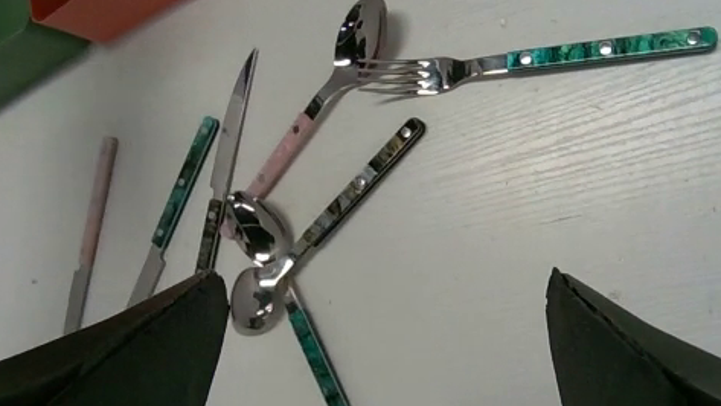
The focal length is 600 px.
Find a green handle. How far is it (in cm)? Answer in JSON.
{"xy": [205, 136], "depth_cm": 47.0}
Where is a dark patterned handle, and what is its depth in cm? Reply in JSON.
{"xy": [316, 357], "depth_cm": 41.1}
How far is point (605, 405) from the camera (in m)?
0.106
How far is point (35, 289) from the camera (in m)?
0.562
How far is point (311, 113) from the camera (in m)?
0.426
